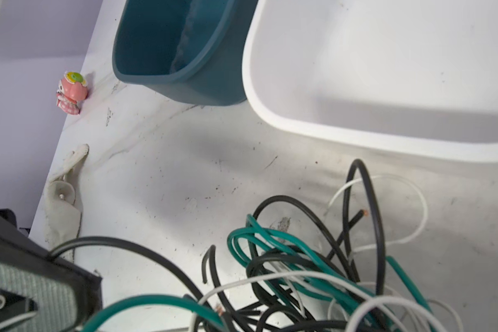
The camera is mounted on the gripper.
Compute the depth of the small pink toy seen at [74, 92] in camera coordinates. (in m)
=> 0.440 metres.
